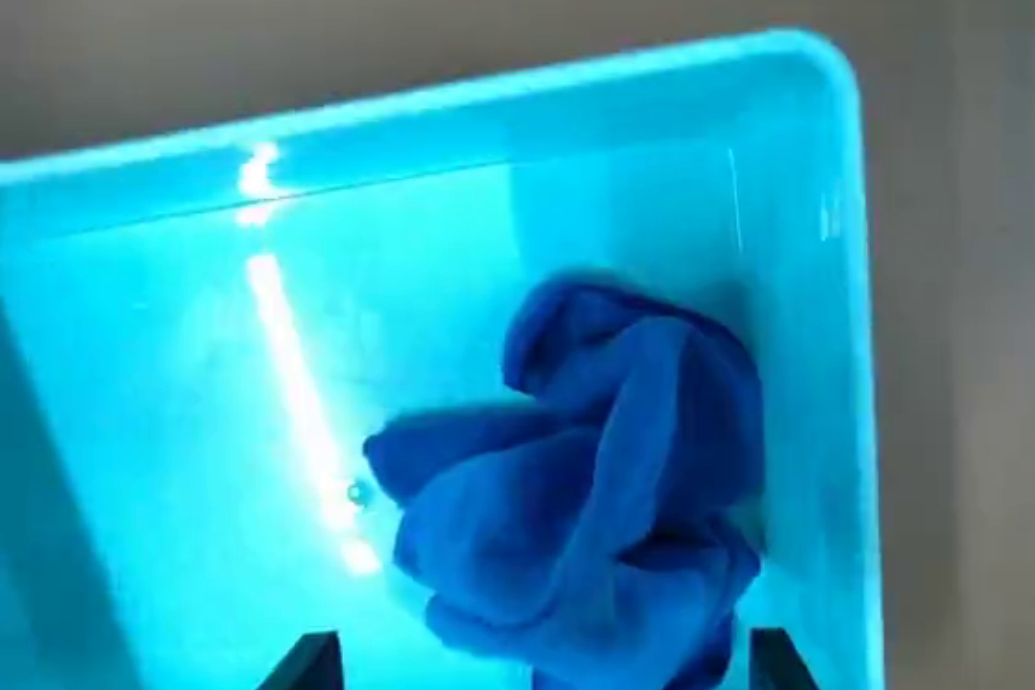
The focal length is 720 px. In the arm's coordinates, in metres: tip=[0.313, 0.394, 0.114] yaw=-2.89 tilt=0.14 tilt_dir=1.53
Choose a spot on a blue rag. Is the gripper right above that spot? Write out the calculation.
Blue rag: pixel (571, 540)
Spot straight below the gripper: (572, 520)
Gap right in the image ≈ 0.000 m
Gap up in the image ≈ -0.005 m
Image right, in the arm's axes = (cos(yaw), sin(yaw)) = (cos(-2.89), sin(-2.89)) = (-0.969, -0.249)
Image up, in the arm's axes = (-sin(yaw), cos(yaw)) = (0.249, -0.969)
Move = gap right × image right + gap up × image up = 0.000 × (-0.969, -0.249) + (-0.005) × (0.249, -0.969) = (-0.001, 0.005) m
New position = tip + move = (0.313, 0.394) + (-0.001, 0.005) = (0.312, 0.399) m
Length of the move = √((-0.001)² + 0.005²) = 0.005 m
Lined up (within 0.02 m)? 0.005 < 0.02, so yes
